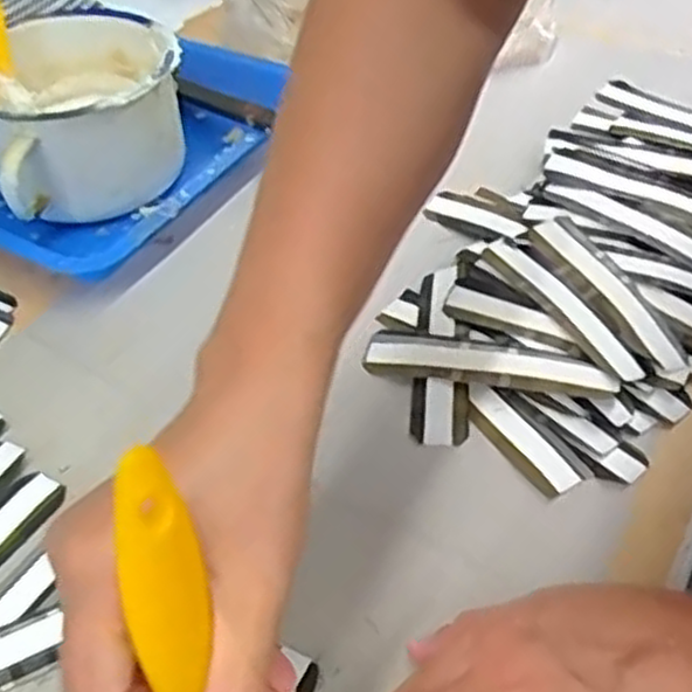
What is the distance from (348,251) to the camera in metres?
0.308

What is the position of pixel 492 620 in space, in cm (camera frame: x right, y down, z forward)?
(5.9, 11.0, 33.8)

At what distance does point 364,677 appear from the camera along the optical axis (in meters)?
0.367

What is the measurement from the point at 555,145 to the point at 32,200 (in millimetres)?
356

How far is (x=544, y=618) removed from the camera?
0.322 m

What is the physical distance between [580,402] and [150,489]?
1.002 ft

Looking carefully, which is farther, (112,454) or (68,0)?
(68,0)

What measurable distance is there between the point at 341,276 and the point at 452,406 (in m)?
0.191

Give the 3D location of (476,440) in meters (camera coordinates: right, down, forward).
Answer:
(0.070, 0.052, 0.461)

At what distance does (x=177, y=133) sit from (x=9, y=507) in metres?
0.298

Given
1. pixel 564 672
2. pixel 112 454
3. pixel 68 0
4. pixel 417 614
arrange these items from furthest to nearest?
pixel 68 0, pixel 112 454, pixel 417 614, pixel 564 672

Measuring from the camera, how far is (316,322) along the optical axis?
284 mm

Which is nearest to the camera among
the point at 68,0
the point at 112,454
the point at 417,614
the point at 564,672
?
the point at 564,672

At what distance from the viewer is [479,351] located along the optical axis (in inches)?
19.39

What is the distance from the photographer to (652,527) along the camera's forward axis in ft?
1.374

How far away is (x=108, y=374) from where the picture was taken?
1.677 ft

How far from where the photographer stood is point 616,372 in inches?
18.82

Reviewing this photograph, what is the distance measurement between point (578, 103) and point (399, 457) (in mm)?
530

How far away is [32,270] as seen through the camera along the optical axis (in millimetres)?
570

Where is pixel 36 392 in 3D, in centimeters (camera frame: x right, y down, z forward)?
(-17.8, 2.8, 49.4)

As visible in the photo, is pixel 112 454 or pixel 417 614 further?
pixel 112 454
